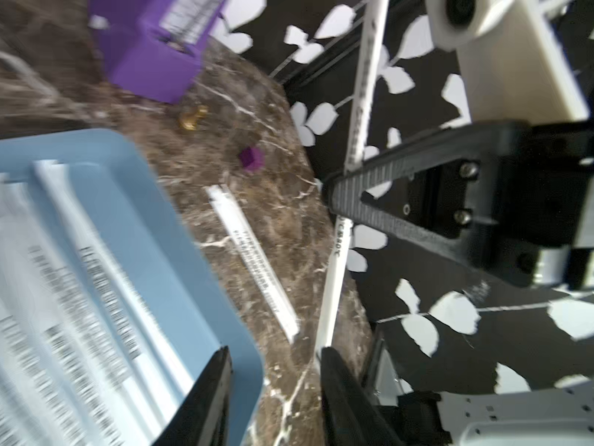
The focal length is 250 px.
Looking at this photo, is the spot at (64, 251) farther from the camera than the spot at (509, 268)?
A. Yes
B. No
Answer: A
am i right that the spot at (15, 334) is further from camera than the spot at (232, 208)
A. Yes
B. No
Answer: B
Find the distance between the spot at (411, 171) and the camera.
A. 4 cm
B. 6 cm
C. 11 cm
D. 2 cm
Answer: C
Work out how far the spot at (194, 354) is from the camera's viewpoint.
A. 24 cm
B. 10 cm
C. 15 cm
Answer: A
